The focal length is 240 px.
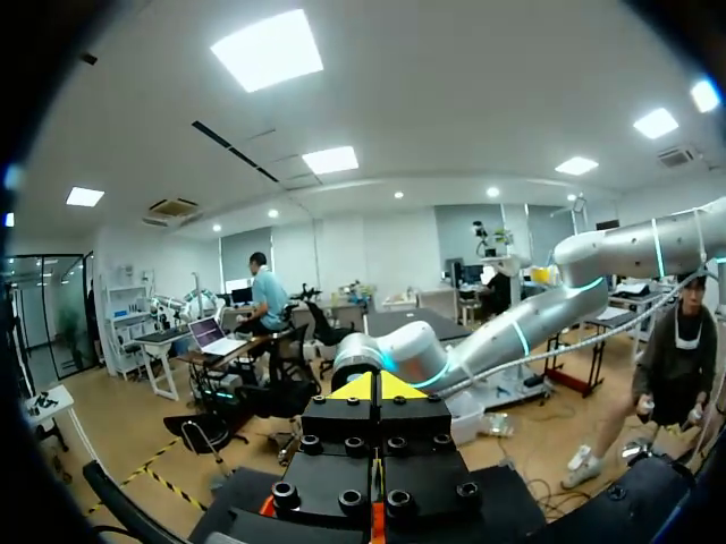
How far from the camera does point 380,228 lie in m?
5.032

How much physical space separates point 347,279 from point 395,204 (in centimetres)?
184.9

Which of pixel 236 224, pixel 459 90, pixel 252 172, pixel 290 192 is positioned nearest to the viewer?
pixel 459 90

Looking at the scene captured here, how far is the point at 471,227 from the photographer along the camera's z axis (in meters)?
5.007

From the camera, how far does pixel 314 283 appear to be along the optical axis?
512.2 centimetres

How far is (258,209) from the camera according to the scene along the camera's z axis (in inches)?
146.49

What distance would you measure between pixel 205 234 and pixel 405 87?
5146mm

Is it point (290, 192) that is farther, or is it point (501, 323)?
point (290, 192)

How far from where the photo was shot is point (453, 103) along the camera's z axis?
160.7 centimetres

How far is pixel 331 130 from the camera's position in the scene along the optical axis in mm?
1991

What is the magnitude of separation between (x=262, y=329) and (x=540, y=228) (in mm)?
6130

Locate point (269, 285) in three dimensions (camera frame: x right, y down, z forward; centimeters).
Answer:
(-98.9, 1.7, 211.7)

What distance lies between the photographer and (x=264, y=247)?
5176 mm

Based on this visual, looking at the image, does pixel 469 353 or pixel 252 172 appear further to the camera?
pixel 252 172

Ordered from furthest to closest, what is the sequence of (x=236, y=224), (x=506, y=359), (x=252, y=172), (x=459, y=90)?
(x=236, y=224) > (x=252, y=172) > (x=459, y=90) > (x=506, y=359)

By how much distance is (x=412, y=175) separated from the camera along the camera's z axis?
3299mm

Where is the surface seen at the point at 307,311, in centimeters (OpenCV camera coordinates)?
(-100.9, 42.3, 354.1)

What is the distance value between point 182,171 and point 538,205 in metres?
7.010

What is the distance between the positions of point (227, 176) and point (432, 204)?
3998 millimetres

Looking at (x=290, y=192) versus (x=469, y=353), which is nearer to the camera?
(x=469, y=353)

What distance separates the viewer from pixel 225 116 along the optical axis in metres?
1.318

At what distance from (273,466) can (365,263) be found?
424.7 cm

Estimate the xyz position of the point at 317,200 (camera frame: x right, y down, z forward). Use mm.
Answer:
(-983, -1423, 3866)
